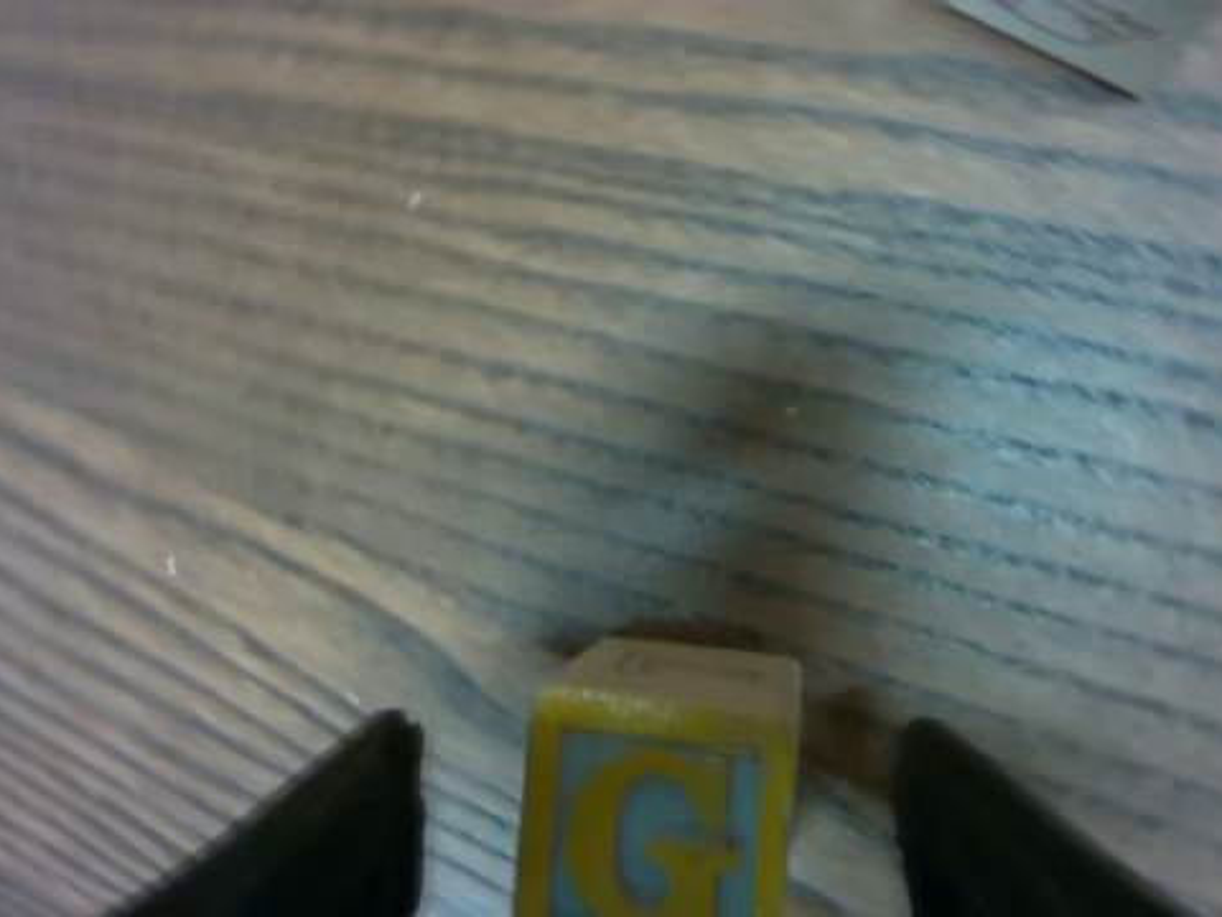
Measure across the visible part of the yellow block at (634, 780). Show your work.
Physical size ≈ 2.9 cm
Edge pixels: (528, 774), (792, 791)
Size in the image = √((792 - 528)² + (791 - 774)²) = 265 px
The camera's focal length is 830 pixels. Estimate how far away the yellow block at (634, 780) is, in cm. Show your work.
Depth = focal length · physical size / size in the image = 830 · 2.9 / 265 = 9.1 cm
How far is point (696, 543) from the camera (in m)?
0.12
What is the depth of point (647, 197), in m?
0.12
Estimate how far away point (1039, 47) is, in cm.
11.4
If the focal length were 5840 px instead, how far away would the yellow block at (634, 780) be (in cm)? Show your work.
Depth = focal length · physical size / size in the image = 5840 · 2.9 / 265 = 63.9 cm
